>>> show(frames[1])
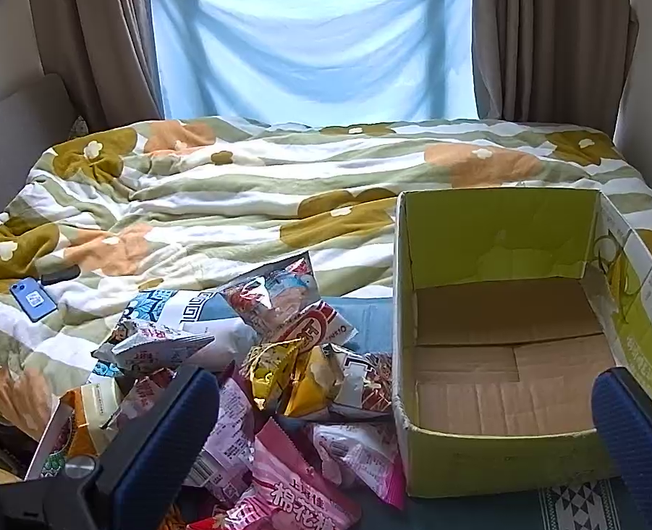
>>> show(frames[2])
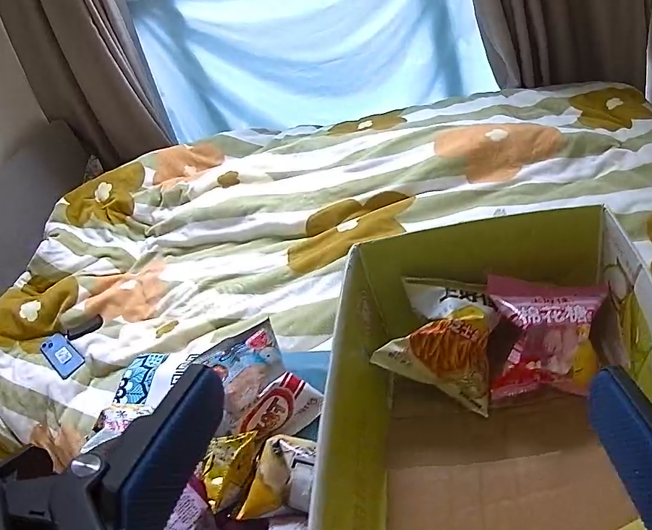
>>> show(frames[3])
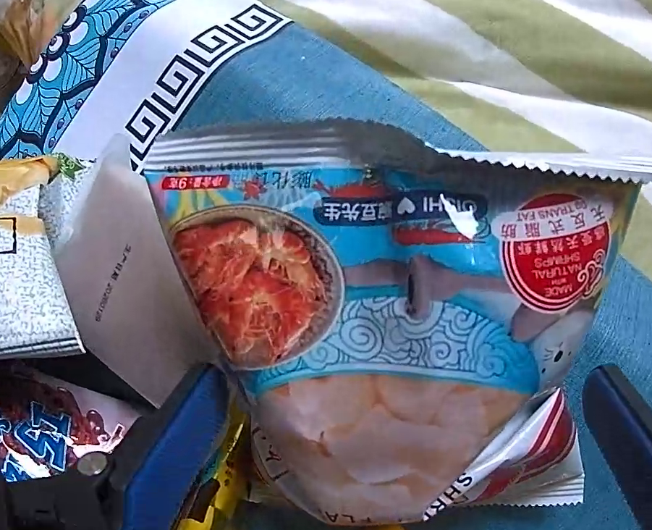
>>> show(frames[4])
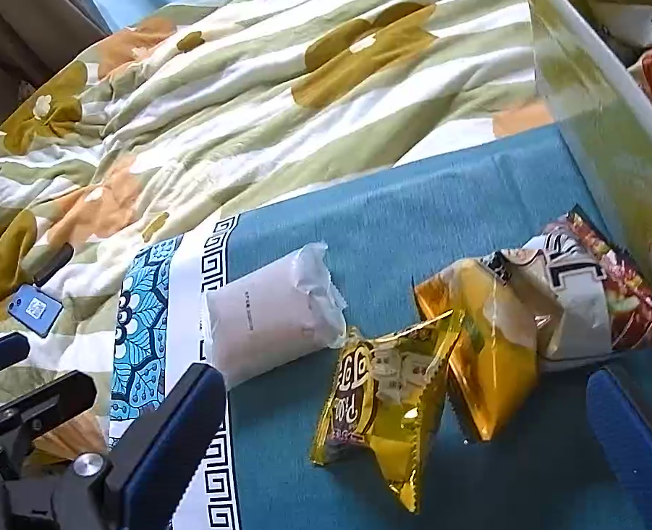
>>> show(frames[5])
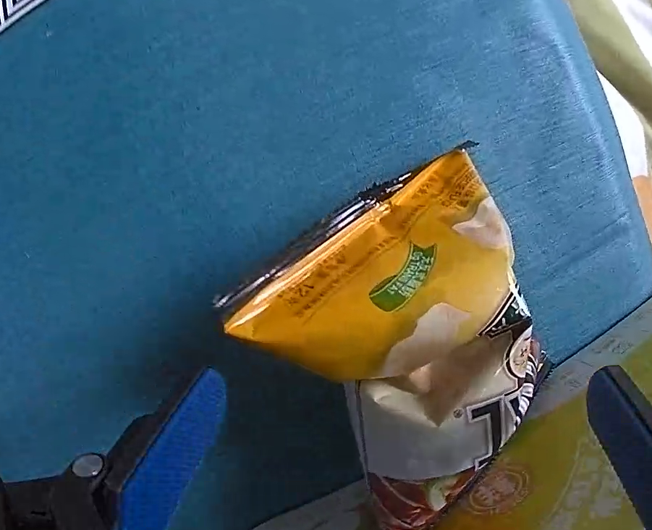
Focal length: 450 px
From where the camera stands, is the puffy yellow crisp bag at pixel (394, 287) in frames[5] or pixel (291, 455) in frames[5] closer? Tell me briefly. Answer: The puffy yellow crisp bag at pixel (394, 287) in frames[5] is the nearer one.
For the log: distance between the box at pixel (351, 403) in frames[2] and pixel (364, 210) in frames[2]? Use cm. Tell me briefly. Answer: They're about 65.9 cm apart.
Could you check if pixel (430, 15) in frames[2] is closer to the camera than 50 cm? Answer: No
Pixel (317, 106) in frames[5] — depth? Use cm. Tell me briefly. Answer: It's about 16.3 cm away.
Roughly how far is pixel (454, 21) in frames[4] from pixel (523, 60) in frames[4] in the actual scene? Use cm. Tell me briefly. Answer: Just about 16.2 cm.
